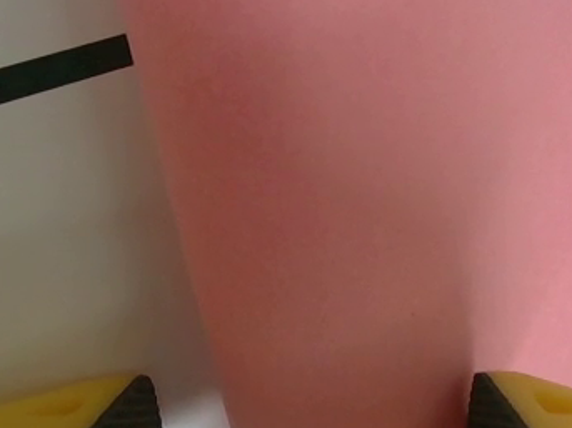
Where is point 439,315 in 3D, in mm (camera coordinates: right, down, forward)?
(25, 17, 110)

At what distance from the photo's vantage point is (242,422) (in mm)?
104

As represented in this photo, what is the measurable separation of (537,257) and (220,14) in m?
0.074

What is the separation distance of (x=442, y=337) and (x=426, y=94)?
0.134 ft

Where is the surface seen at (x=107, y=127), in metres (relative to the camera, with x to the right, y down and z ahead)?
(-0.022, -0.011, 0.083)

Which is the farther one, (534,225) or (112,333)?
(534,225)

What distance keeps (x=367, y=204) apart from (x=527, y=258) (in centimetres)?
3.9

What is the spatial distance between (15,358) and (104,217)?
0.021 m

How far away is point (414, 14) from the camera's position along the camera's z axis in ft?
0.309

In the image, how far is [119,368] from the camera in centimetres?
9.3

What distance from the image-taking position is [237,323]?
0.318 ft

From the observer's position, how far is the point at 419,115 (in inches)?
3.89

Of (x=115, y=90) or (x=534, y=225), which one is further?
(x=534, y=225)

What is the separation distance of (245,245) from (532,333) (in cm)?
6.4

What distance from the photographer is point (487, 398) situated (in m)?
0.085

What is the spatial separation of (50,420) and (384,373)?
0.052m

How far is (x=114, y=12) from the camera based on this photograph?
7.9 cm

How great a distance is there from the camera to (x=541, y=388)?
0.084 meters

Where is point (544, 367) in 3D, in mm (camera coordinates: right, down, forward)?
(50, 30, 129)

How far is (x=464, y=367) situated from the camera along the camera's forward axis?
116 mm

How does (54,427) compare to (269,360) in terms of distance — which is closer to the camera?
(54,427)
